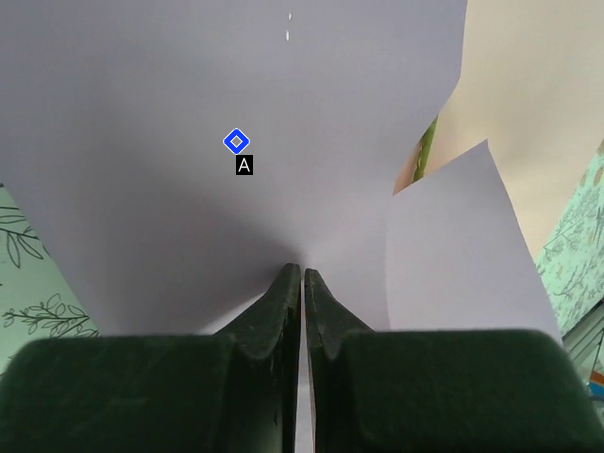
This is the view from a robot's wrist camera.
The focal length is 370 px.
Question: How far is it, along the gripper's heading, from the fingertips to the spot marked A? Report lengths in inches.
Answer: The spot marked A is 0.9 inches ahead.

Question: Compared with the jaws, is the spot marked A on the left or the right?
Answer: Pretty sure it's left.

